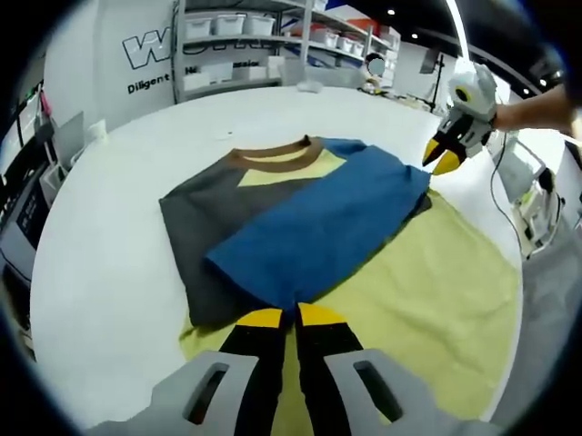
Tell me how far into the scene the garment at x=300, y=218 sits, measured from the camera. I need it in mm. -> 173 mm.
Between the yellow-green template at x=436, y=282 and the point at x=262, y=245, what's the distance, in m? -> 0.167 m.
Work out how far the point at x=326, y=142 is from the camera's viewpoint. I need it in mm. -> 292 mm.
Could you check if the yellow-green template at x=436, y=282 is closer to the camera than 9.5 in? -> Yes.
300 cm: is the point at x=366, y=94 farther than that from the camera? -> No.
